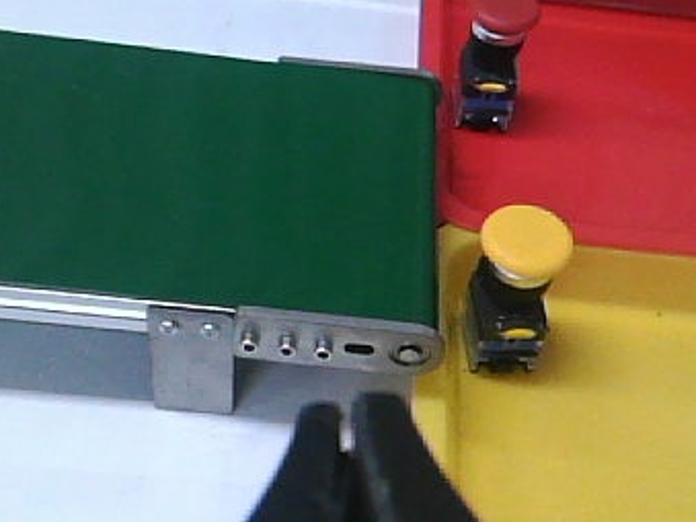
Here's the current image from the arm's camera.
| the yellow button near column 526, row 241 / the red button near column 504, row 9 distance (centimeters) | 15.8 |
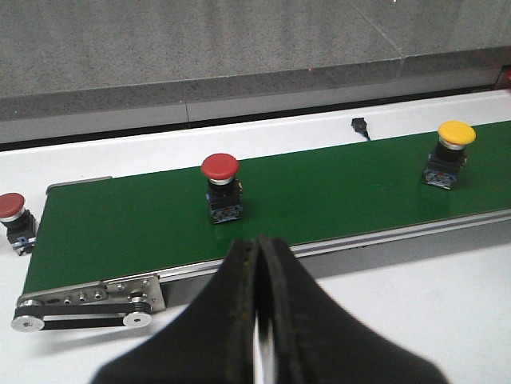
| the yellow button near column 457, row 132 / the red button near column 219, row 166 distance (centimeters) | 26.2 |
